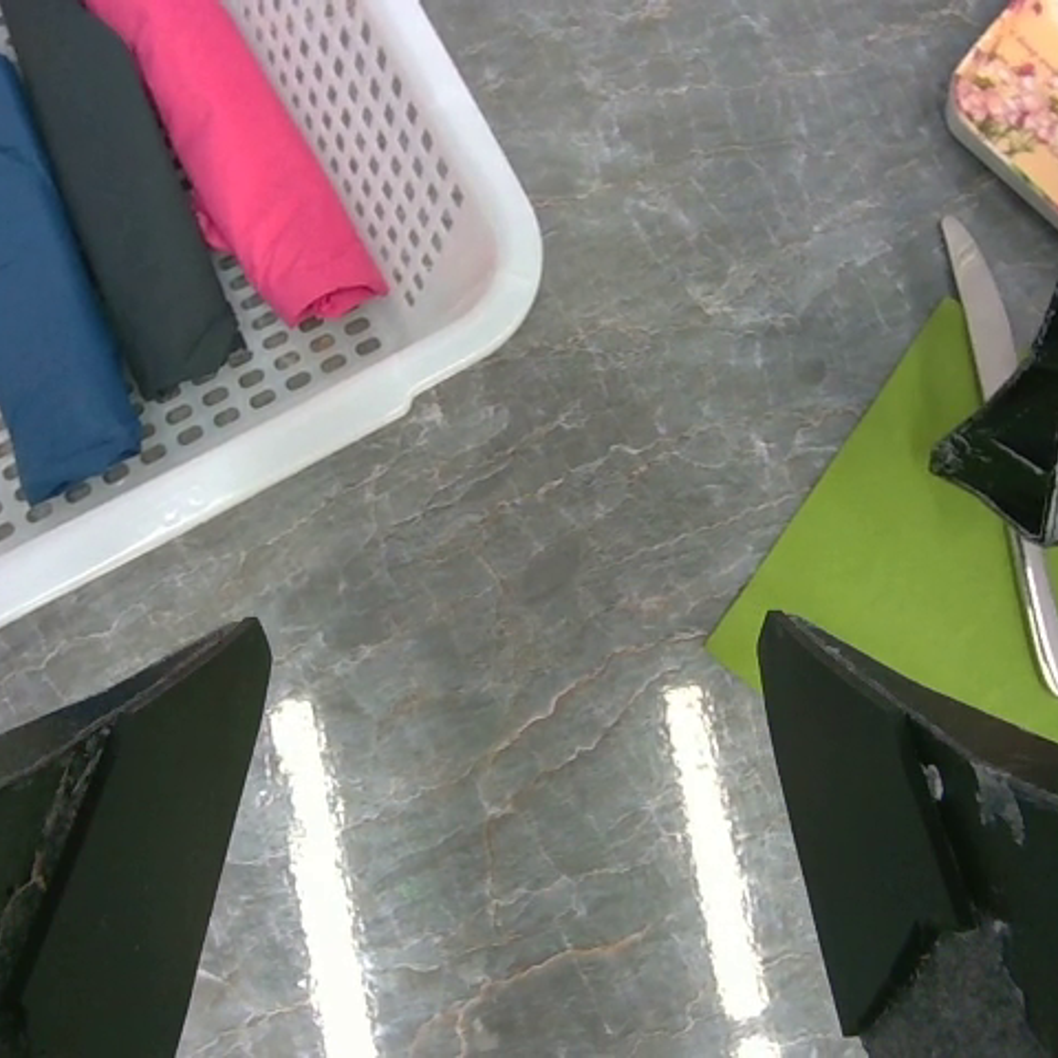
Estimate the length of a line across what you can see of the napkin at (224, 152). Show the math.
Actual size: about 4.6 cm
Edge pixels: (187, 173), (290, 117)
Size in pixels = sqrt((290 - 187)^2 + (173 - 117)^2) = 117 px
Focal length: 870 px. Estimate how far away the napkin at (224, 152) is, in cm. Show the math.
Depth = focal length * actual size / size in pixels = 870 * 4.6 / 117 = 34.2 cm
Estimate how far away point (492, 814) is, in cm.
34.4
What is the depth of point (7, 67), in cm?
33.3
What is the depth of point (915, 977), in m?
0.092
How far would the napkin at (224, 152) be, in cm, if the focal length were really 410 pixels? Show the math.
Depth = focal length * actual size / size in pixels = 410 * 4.6 / 117 = 16.1 cm
